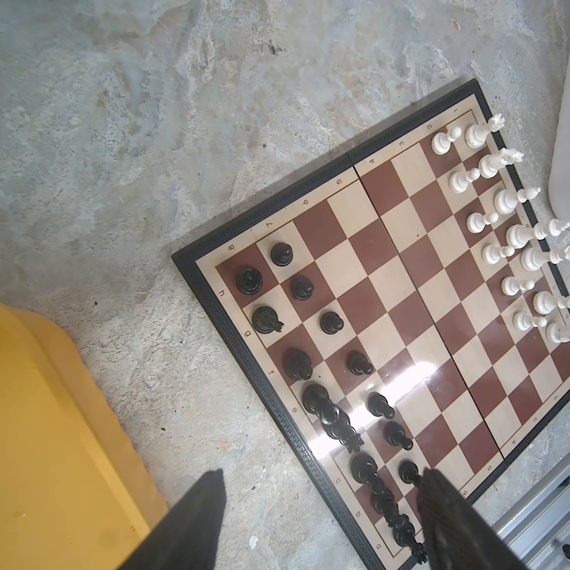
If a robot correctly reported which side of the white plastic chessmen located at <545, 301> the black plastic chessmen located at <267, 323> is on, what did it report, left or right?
left
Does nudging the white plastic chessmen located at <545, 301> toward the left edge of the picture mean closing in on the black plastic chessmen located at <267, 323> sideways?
yes
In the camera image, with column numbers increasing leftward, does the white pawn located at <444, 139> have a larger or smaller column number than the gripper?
smaller
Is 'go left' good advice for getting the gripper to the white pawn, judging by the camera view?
no
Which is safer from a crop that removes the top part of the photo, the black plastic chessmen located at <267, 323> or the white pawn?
the black plastic chessmen
